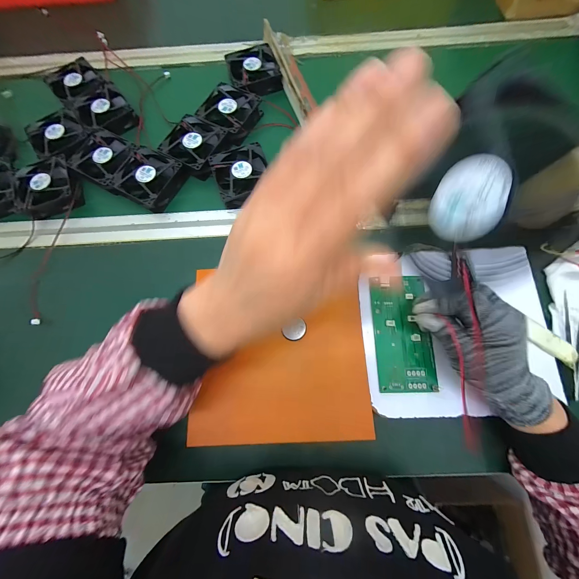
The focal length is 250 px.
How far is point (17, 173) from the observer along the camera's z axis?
0.362m

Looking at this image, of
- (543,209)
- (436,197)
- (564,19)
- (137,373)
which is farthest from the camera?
(564,19)

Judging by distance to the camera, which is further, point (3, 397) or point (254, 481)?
point (3, 397)

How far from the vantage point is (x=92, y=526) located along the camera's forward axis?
168mm

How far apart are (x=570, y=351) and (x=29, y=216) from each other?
718 mm

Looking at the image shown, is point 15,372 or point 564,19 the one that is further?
point 564,19

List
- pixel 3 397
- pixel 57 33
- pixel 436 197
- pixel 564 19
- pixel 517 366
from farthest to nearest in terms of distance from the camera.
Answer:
pixel 57 33
pixel 564 19
pixel 3 397
pixel 517 366
pixel 436 197

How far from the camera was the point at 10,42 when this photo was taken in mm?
484

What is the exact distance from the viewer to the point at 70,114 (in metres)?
0.392

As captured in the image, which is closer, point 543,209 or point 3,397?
point 543,209

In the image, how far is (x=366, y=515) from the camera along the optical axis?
0.198 metres

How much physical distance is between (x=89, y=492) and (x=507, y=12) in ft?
2.839

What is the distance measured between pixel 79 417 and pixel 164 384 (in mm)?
66

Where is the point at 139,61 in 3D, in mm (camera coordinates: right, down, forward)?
(-270, -410, 441)

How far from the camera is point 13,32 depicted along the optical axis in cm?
47.7

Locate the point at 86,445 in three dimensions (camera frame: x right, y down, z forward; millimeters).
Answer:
(-159, 123, 192)

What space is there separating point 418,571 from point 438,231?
22.7 cm

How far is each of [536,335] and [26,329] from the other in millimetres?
691

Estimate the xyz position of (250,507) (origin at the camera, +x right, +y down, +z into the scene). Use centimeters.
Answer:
(-3.2, 18.1, 20.3)

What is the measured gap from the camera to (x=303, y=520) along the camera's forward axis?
194mm

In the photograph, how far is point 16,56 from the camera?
49.4 centimetres

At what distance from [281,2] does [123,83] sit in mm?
711

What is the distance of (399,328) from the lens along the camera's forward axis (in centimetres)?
28.9
